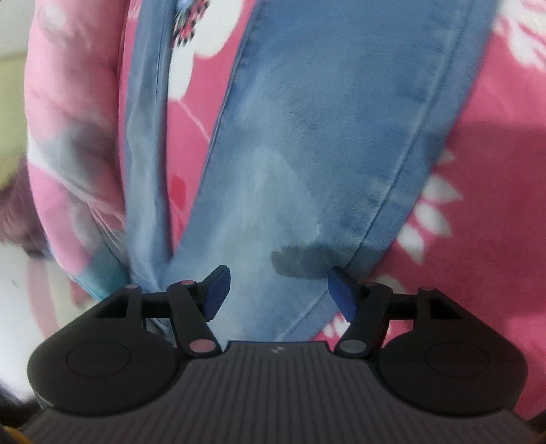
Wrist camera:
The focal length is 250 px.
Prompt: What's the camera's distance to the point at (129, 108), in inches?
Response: 12.9 in.

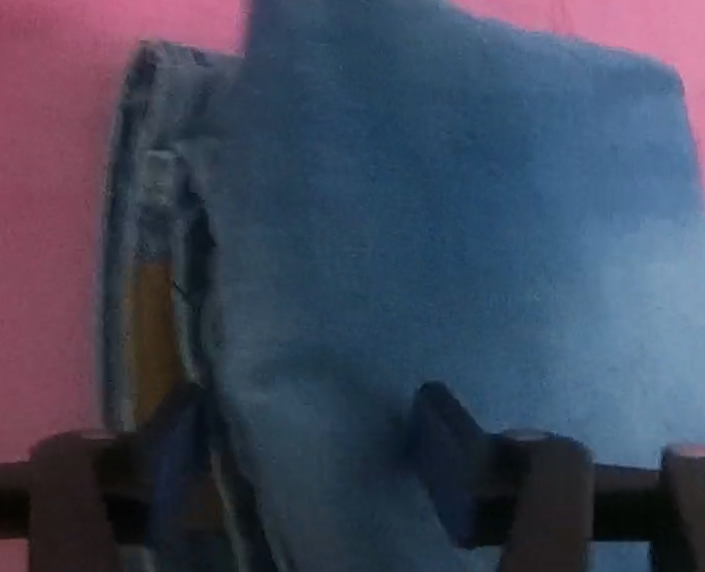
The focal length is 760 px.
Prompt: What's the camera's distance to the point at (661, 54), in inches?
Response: 13.3 in.

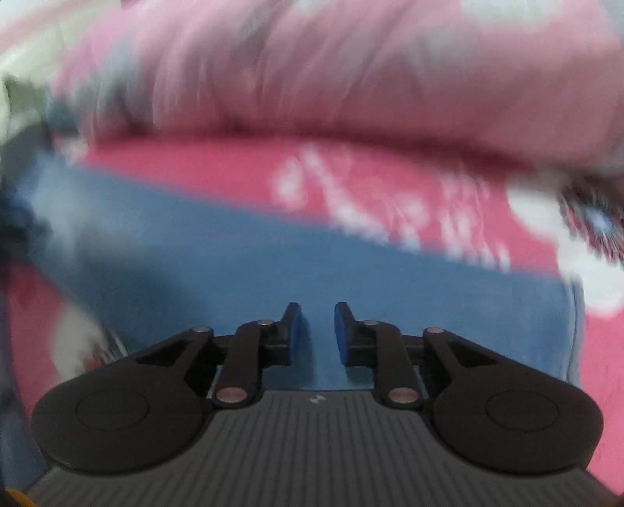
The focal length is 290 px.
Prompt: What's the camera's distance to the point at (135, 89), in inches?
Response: 9.4 in.

